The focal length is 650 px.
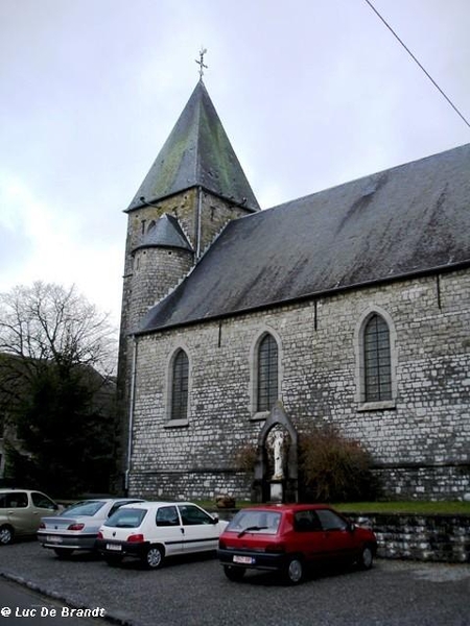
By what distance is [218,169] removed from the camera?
102 ft

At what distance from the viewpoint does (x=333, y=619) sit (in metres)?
7.64

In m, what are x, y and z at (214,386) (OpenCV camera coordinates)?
(-0.69, 2.49, 22.02)

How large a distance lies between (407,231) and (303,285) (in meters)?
3.54

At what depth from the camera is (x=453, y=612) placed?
7.92 m

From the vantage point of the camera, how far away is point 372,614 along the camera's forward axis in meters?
7.89

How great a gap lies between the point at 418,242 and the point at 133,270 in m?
14.1

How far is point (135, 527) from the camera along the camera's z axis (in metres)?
11.8

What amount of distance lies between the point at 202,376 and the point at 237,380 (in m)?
1.64

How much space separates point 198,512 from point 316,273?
962 cm

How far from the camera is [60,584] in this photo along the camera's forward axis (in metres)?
9.89

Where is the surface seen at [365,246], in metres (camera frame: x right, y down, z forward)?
(4.02, -2.05, 20.19)

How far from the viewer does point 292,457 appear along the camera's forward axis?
1783 cm

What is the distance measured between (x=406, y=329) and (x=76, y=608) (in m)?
11.9

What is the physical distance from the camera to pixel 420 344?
1722cm

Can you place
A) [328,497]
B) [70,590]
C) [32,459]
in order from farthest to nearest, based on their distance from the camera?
[32,459] > [328,497] > [70,590]

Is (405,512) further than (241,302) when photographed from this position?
No

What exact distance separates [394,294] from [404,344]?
1.45 metres

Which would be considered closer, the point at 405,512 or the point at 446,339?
the point at 405,512

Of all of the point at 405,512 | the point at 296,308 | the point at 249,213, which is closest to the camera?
the point at 405,512

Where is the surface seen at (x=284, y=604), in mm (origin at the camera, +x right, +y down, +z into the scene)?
(647, 3807, 8508)

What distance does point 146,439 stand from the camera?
23766 mm
